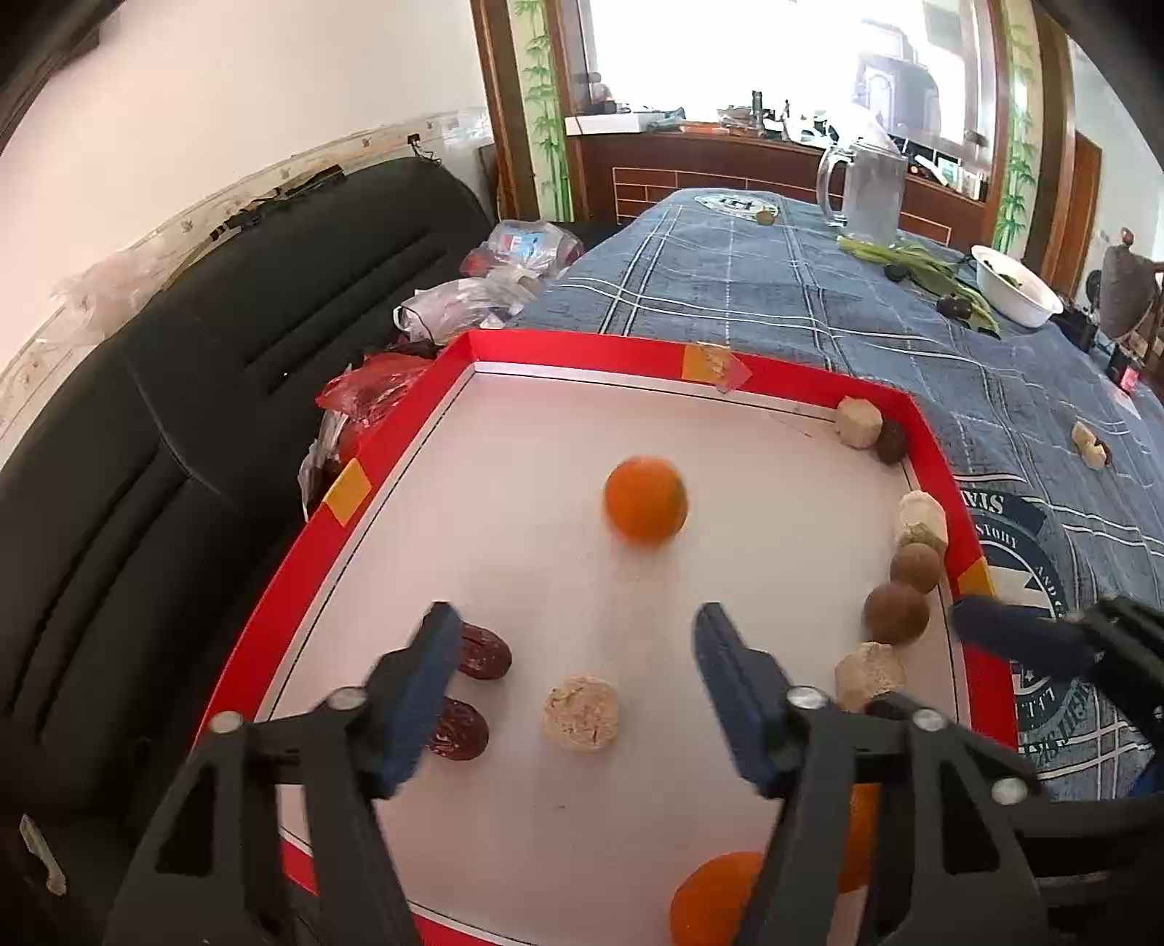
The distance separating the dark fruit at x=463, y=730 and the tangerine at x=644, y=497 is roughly 9.4 centimetres.
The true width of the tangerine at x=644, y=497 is 2.9 centimetres.
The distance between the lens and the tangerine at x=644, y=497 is 15.1 centimetres.
